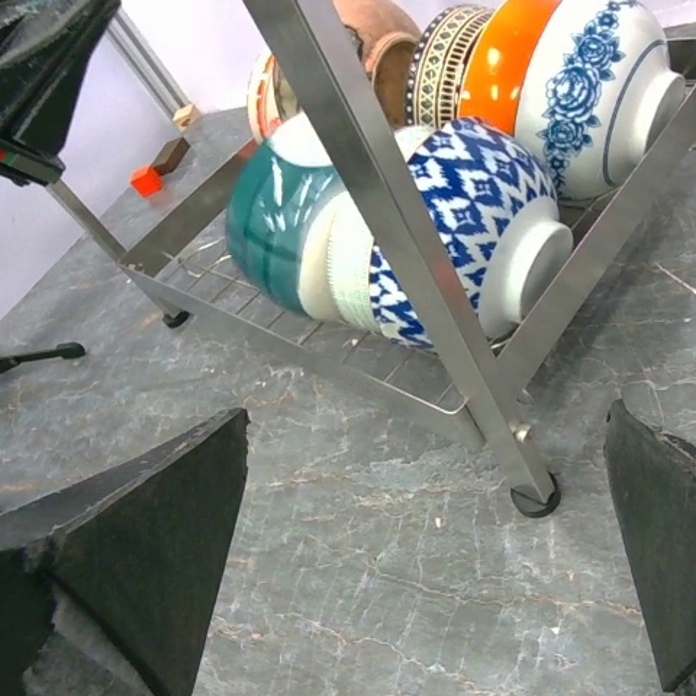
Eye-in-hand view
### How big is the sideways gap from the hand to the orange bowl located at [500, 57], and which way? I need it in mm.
36 millimetres right

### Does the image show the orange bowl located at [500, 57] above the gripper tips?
Yes

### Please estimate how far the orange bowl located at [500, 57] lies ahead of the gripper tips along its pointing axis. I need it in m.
About 0.234 metres

